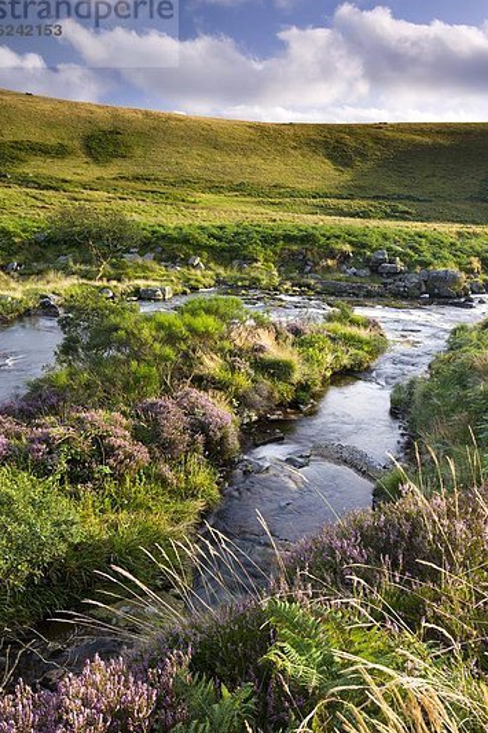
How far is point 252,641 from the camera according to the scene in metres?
3.51

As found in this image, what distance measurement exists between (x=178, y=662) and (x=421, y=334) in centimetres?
1933

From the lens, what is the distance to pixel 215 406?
10.4 m

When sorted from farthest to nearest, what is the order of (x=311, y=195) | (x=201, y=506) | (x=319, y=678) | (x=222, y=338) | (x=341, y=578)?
(x=311, y=195) > (x=222, y=338) > (x=201, y=506) > (x=341, y=578) > (x=319, y=678)

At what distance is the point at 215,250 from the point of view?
1528 inches

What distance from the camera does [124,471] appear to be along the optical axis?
7899 millimetres

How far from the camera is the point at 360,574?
4.40m

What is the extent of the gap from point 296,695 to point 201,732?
63cm

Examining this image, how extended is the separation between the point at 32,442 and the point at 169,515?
7.86ft

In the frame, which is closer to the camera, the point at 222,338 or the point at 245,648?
the point at 245,648

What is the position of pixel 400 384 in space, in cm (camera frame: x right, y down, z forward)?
(394, 45, 1389)

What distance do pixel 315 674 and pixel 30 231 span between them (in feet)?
139

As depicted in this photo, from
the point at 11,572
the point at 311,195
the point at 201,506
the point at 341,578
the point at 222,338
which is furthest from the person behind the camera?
the point at 311,195

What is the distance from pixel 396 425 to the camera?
1177 cm

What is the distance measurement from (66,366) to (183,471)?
5.00 meters

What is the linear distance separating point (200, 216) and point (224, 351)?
45.5 metres

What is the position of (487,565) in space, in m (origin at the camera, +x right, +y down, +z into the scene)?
(1.75, 1.43, 3.95)

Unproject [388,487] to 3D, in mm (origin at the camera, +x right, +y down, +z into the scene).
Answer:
(2079, 1743, 7938)

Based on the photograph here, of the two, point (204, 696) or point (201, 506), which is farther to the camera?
point (201, 506)

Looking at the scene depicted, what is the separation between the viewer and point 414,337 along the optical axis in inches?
814

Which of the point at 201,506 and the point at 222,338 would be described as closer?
the point at 201,506

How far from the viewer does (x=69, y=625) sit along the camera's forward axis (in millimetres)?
5620

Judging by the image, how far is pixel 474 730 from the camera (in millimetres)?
2548
